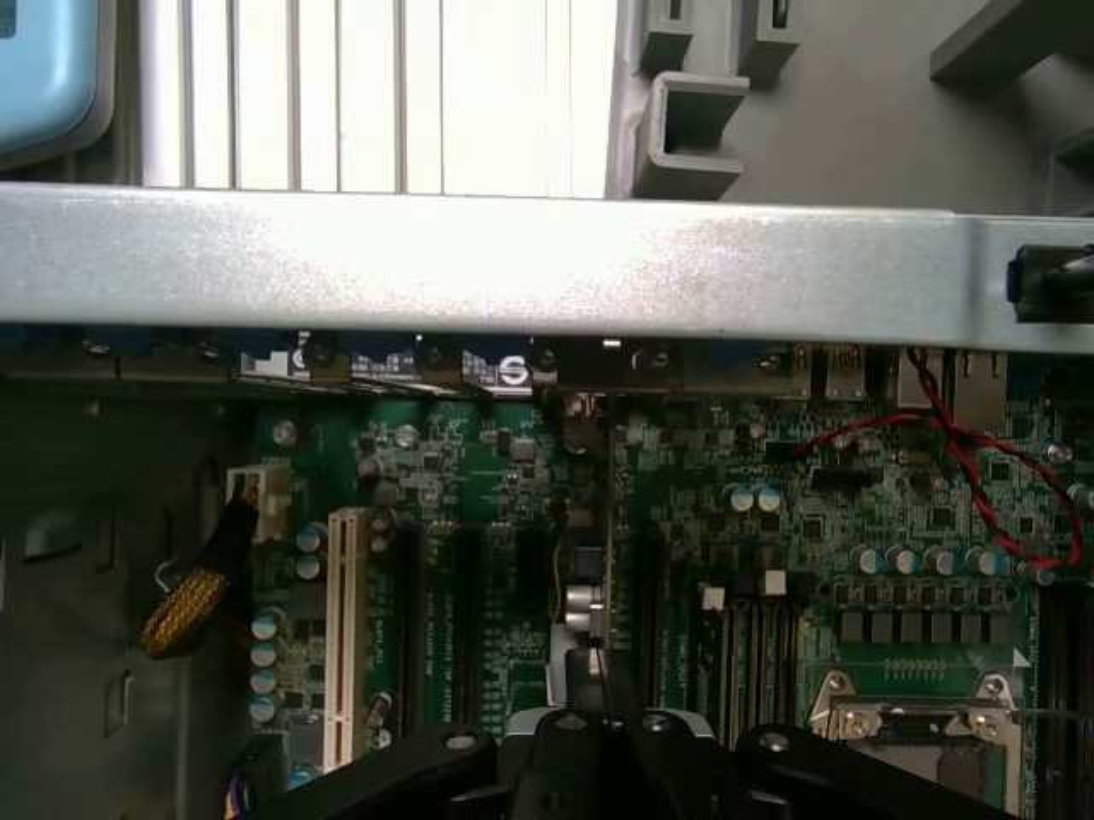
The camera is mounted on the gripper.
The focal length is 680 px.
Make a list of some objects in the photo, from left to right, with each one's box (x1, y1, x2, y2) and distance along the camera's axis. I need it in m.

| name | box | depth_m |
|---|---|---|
| silver metal bar | [0, 184, 1094, 354] | 0.080 |
| blue plastic object | [0, 0, 116, 169] | 0.209 |
| cylindrical capacitor | [248, 694, 282, 723] | 0.224 |
| cylindrical capacitor | [250, 668, 279, 695] | 0.223 |
| cylindrical capacitor | [250, 639, 284, 668] | 0.223 |
| cylindrical capacitor | [251, 606, 285, 641] | 0.224 |
| green motherboard | [251, 398, 1070, 817] | 0.233 |
| cylindrical capacitor | [294, 554, 321, 581] | 0.225 |
| cylindrical capacitor | [296, 523, 328, 554] | 0.225 |
| white PCI slot | [323, 507, 368, 772] | 0.220 |
| black memory slot | [453, 526, 485, 724] | 0.231 |
| gray plastic bracket | [632, 72, 749, 202] | 0.229 |
| cylindrical capacitor | [721, 483, 756, 512] | 0.227 |
| cylindrical capacitor | [754, 485, 783, 512] | 0.226 |
| cylindrical capacitor | [850, 545, 880, 576] | 0.231 |
| cylindrical capacitor | [885, 547, 916, 576] | 0.229 |
| cylindrical capacitor | [925, 547, 956, 576] | 0.229 |
| cylindrical capacitor | [964, 547, 997, 577] | 0.230 |
| cylindrical capacitor | [1017, 562, 1056, 586] | 0.229 |

